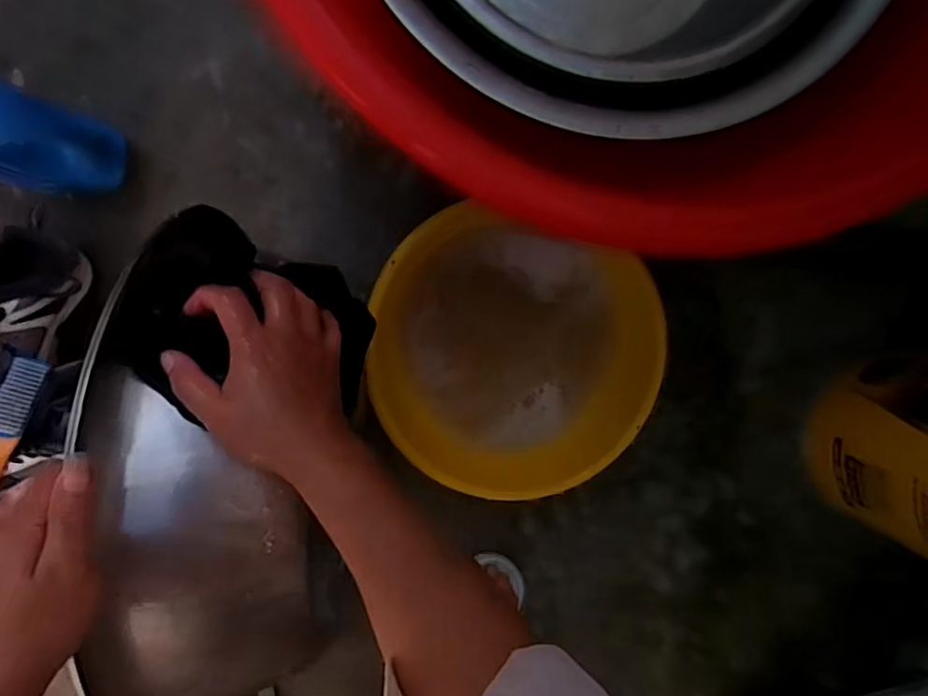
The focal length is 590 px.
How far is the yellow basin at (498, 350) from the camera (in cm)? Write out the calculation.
Edge pixels: (367, 354), (667, 354)
Actual span ≈ 39.2 cm
Span in pixels = 667 - 367 = 300 px
Distance = focal length · actual span / span in pixels = 590 · 39.2 / 300 = 77.1 cm
